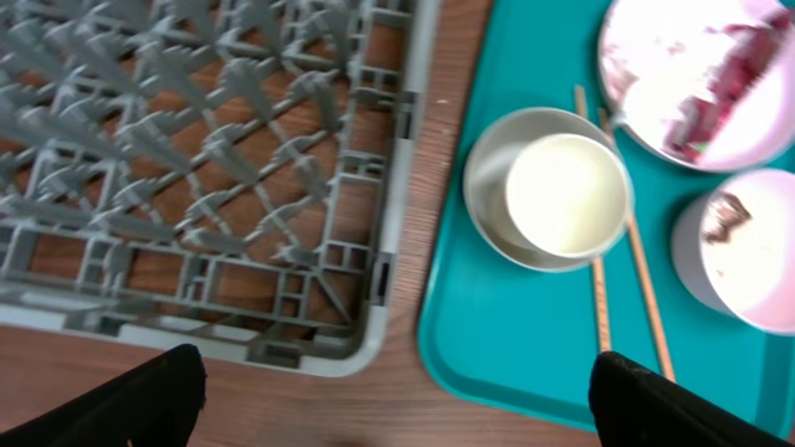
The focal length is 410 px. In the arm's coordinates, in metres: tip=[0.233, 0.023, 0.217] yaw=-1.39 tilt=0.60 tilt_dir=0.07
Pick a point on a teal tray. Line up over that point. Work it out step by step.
Teal tray: at (509, 349)
Where the gripper would land: (378, 320)
Gap right in the picture ≈ 0.107 m
Gap up in the picture ≈ -0.031 m
Picture right, in the arm's axes = (cos(yaw), sin(yaw)) = (cos(-1.39), sin(-1.39)) = (0.180, -0.984)
Picture up, in the arm's axes = (-sin(yaw), cos(yaw)) = (0.984, 0.180)
Move = gap right × picture right + gap up × picture up = 0.107 × (0.180, -0.984) + (-0.031) × (0.984, 0.180) = (-0.011, -0.111) m
Goal = tip + move = (0.233, 0.023) + (-0.011, -0.111) = (0.222, -0.088) m
Length of the move = √((-0.011)² + (-0.111)²) = 0.112 m
Lined up before the move (within 0.02 m)? 0.112 ≥ 0.02, so no
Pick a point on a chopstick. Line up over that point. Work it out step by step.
Chopstick: at (663, 354)
Where the gripper would land: (378, 320)
Gap right in the picture ≈ 0.233 m
Gap up in the picture ≈ -0.034 m
Picture right, in the arm's axes = (cos(yaw), sin(yaw)) = (cos(-1.39), sin(-1.39)) = (0.180, -0.984)
Picture up, in the arm's axes = (-sin(yaw), cos(yaw)) = (0.984, 0.180)
Move = gap right × picture right + gap up × picture up = 0.233 × (0.180, -0.984) + (-0.034) × (0.984, 0.180) = (0.008, -0.235) m
Goal = tip + move = (0.233, 0.023) + (0.008, -0.235) = (0.241, -0.212) m
Length of the move = √(0.008² + (-0.235)²) = 0.235 m
Lined up before the move (within 0.02 m)? 0.235 ≥ 0.02, so no
